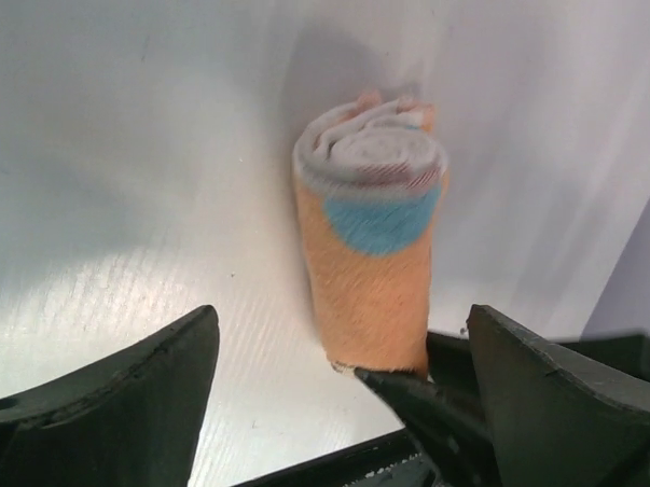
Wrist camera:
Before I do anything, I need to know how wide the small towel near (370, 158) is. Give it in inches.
2.1 inches
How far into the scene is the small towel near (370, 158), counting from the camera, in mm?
163 millimetres
